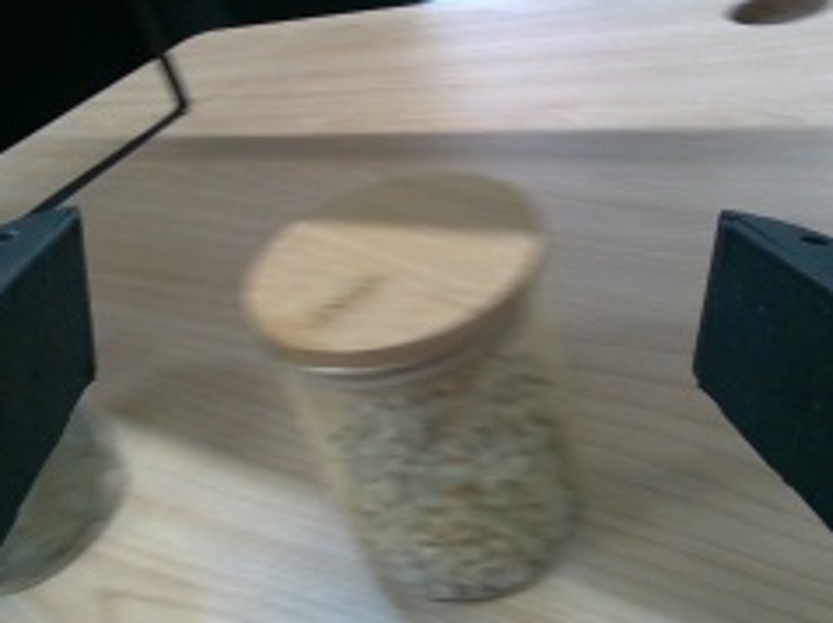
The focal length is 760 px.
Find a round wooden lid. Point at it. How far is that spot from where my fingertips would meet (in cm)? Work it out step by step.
Where the fingertips would meet: pixel (387, 249), depth ≈ 11.2 cm
Round wooden lid: pixel (386, 274), depth ≈ 16.3 cm
Forward = object depth - fingertip depth = 16.3 - 11.2 = 5.1 cm
Right of the fingertips ≈ 0.4 cm
Down from the fingertips ≈ 0.8 cm
Total distance = √(forward² + right² + down²) = √(5.1² + 0.4² + 0.8²) = 5.2 cm
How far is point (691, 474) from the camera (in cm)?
19.1
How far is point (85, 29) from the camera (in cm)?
152.6
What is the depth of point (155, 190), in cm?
46.5
